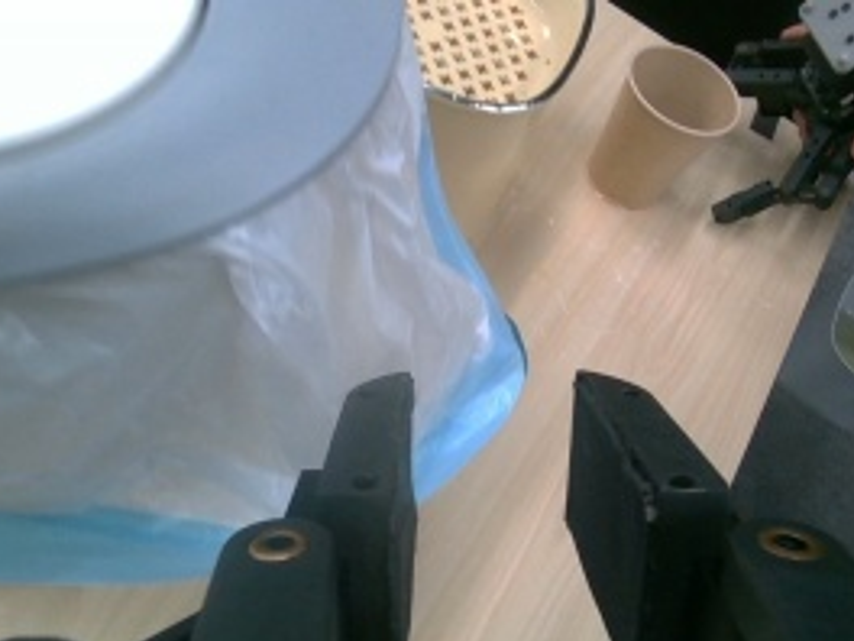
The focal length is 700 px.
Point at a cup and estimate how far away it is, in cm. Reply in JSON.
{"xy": [638, 147], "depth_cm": 42.4}
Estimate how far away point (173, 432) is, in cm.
14.0
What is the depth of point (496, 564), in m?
0.347
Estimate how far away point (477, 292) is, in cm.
19.0
